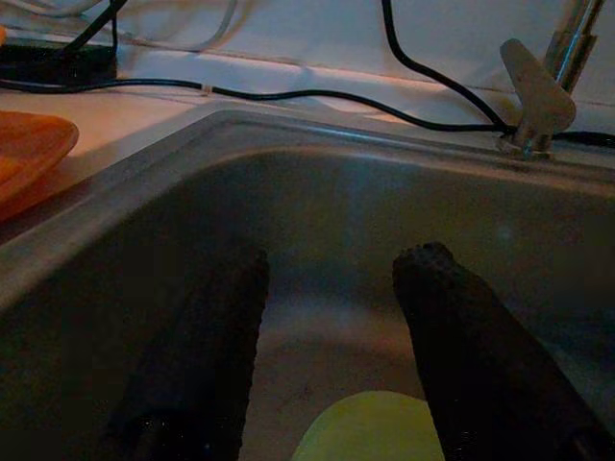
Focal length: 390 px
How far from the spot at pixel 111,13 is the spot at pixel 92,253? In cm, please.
25.2 cm

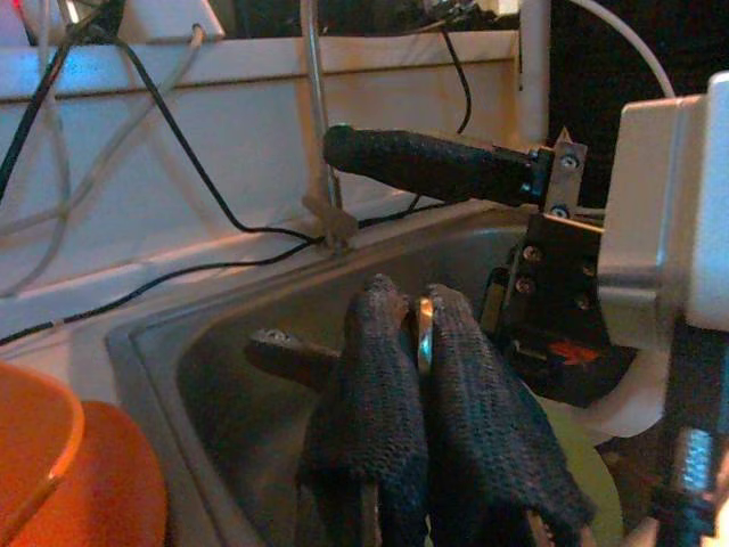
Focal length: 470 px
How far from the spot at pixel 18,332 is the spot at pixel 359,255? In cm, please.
33.2 cm

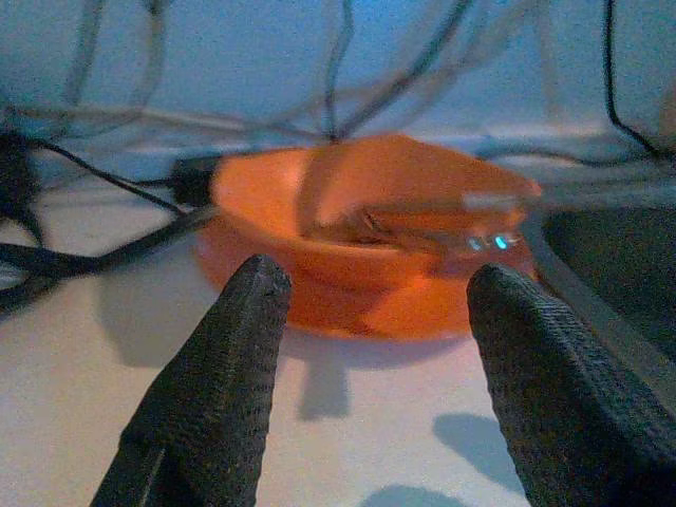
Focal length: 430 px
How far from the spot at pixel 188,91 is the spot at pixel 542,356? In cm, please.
42.5 cm

